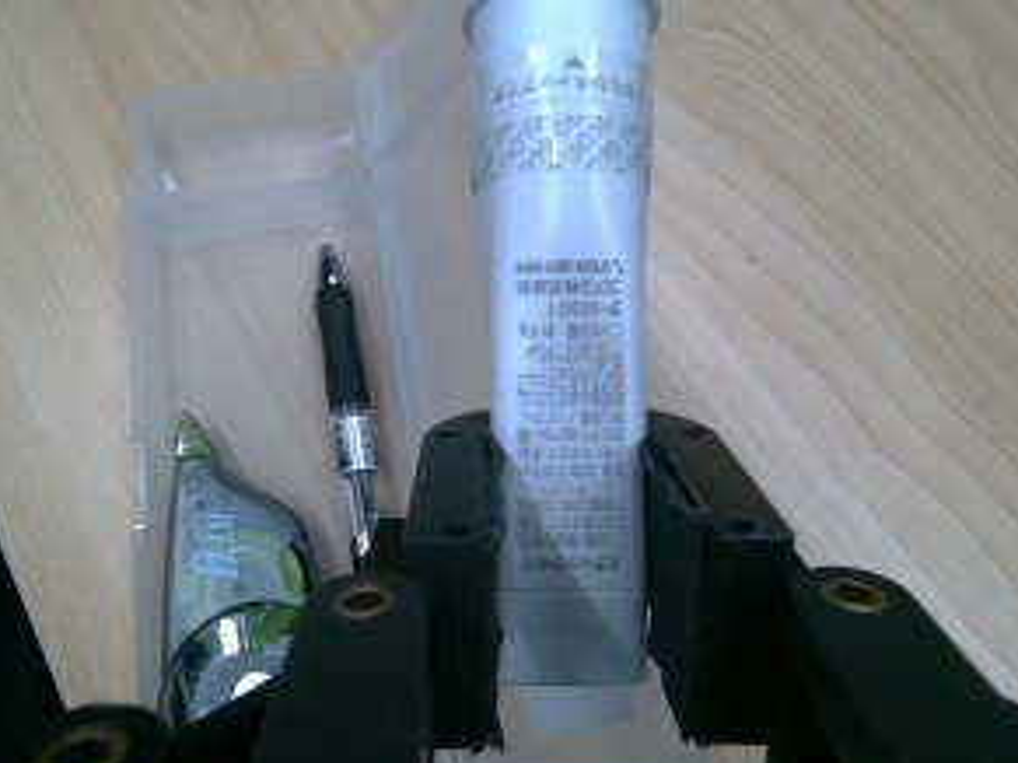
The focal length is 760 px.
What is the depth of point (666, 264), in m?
0.240
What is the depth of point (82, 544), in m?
0.208
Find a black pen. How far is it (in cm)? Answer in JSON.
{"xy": [351, 414], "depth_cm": 21.2}
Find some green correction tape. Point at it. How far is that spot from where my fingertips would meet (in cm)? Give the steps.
Where the fingertips would meet: pixel (562, 478), depth: about 11.2 cm
Green correction tape: pixel (239, 586), depth: about 19.0 cm
Forward = object depth - fingertip depth = 19.0 - 11.2 = 7.8 cm
Right of the fingertips: about -7.5 cm
Down from the fingertips: about 3.3 cm
Straight-line distance = sqrt(forward^2 + right^2 + down^2) = sqrt(7.8^2 + (-7.5)^2 + 3.3^2) = 11.3 cm
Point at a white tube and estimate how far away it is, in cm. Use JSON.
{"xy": [568, 516], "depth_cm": 9.4}
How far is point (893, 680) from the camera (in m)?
0.060
